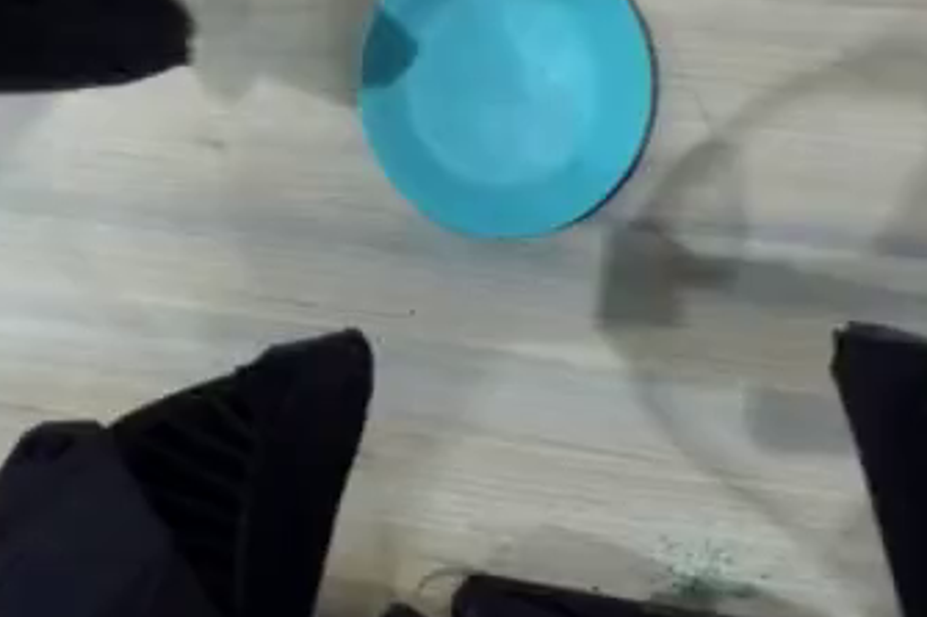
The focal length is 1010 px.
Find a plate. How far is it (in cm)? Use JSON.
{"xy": [507, 81], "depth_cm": 38.5}
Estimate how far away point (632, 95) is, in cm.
37.5
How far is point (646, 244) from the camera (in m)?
0.391
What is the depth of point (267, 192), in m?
0.417
